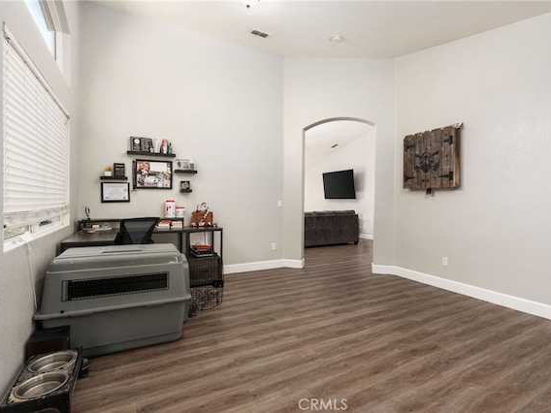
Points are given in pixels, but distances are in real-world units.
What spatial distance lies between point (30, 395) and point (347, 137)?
31.3 feet

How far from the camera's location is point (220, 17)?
403cm

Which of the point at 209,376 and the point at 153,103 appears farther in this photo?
the point at 153,103

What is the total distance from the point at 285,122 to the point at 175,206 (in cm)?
228

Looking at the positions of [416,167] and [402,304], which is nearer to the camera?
[402,304]

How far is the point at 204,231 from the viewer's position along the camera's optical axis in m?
4.20

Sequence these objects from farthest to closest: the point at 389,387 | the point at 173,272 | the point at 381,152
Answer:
the point at 381,152, the point at 173,272, the point at 389,387

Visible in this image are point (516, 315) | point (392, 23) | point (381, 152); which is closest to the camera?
point (516, 315)

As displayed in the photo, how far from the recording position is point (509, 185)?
3417 millimetres

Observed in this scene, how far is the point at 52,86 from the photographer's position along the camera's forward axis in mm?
2580

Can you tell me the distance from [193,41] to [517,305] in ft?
17.3

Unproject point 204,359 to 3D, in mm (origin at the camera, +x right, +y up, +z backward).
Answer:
(-514, -1106, -2283)

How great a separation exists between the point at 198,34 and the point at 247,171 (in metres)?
2.08

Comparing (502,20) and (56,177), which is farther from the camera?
(502,20)

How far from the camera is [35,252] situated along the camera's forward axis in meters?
2.14

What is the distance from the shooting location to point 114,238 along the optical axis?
3.04m

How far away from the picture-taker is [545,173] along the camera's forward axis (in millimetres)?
3127

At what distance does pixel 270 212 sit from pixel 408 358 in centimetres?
326

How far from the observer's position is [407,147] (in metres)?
4.52

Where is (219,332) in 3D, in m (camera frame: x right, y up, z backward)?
(-0.48, -1.09, -2.74)

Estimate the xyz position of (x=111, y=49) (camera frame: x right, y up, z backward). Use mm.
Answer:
(-2082, 1987, -4034)

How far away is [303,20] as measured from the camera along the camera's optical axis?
3960 millimetres

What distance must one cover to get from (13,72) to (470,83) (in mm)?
4448
